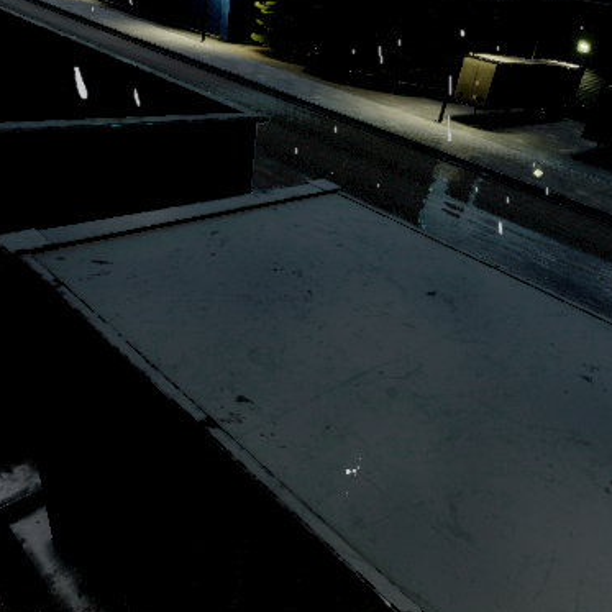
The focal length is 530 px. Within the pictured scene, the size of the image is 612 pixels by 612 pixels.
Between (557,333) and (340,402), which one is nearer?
(340,402)

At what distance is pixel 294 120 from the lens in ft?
83.9

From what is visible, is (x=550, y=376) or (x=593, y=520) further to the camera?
(x=550, y=376)

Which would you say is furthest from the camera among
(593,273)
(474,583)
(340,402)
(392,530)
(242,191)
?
(593,273)

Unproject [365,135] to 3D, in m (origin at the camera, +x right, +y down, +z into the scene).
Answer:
(2.91, -8.08, 25.27)

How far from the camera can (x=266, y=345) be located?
239 cm

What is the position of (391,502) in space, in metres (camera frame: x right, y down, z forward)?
(0.29, 0.66, 1.72)

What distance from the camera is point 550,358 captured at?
262 centimetres

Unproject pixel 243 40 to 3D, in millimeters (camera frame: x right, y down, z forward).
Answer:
(-5127, -22601, 46350)

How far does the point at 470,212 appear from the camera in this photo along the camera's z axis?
59.0 ft

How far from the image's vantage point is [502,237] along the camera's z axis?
16421mm

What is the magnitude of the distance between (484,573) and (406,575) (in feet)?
0.83

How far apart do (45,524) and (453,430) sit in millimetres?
3767

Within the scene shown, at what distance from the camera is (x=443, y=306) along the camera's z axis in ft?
9.64

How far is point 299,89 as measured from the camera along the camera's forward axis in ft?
103

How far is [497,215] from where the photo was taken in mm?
18130

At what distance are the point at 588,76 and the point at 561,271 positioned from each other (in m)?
32.4

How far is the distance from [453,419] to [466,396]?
0.19 metres

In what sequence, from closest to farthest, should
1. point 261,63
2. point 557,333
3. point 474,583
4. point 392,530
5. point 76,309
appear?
point 474,583
point 392,530
point 76,309
point 557,333
point 261,63

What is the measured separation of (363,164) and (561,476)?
20.1m

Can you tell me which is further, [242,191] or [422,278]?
[242,191]

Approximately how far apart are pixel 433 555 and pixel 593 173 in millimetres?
28884

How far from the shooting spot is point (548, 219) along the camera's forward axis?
61.3 feet
